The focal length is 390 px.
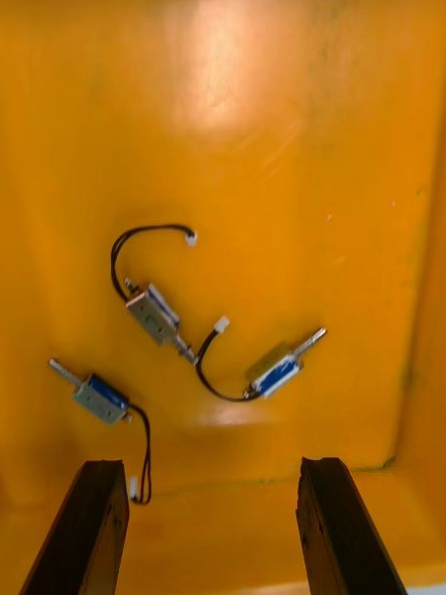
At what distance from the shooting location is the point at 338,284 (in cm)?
22.5

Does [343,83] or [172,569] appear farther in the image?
[172,569]

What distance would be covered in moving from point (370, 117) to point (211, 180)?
3.34 inches

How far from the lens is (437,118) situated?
19.5 centimetres

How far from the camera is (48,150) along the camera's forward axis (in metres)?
0.181

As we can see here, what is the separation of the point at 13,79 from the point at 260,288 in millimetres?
156

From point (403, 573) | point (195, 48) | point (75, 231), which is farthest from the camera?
point (403, 573)

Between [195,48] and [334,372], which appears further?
[334,372]

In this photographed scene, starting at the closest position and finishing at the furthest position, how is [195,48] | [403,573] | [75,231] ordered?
[195,48] → [75,231] → [403,573]

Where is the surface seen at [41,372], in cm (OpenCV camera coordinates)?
(-10.6, 4.4, 22.6)

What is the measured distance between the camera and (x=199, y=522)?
248 millimetres

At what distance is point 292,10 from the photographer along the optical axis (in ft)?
0.559

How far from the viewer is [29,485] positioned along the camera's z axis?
0.255 meters

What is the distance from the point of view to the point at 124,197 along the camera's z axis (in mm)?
193

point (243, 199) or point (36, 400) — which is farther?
point (36, 400)

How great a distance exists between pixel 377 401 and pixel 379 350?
0.038m

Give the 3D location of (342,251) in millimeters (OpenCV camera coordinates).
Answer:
(66, -26, 217)

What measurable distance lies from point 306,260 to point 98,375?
13.8 cm

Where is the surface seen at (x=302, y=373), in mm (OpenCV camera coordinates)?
(50, 47, 245)

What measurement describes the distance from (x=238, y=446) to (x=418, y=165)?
0.659 ft

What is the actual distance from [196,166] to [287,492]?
218 millimetres

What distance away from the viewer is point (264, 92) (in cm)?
18.2

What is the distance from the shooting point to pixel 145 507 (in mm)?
258
